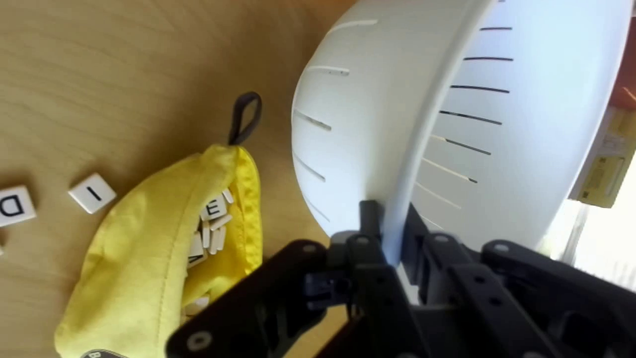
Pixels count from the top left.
How far away from the viewer does the white colander at x=352, y=130 sit? -> Around 16.8 centimeters.
How far away from the viewer does the spot at pixel x=260, y=252 sit? -> Around 27.0 centimeters.
How far away from the viewer does the yellow pouch at x=129, y=259 sit? -> Around 21.2 centimeters.
How far away from the viewer does the spot at pixel x=369, y=190 sit? -> Around 15.9 centimeters.
How far away from the viewer does the spot at pixel x=404, y=22 sit? -> Around 15.4 centimeters.
How far away from the viewer does the spot at pixel x=240, y=191 sit? -> Around 26.6 centimeters.
Measure how far the spot at pixel x=240, y=191 and the spot at pixel x=369, y=190 are from each other. -> They're about 13.3 centimeters apart.
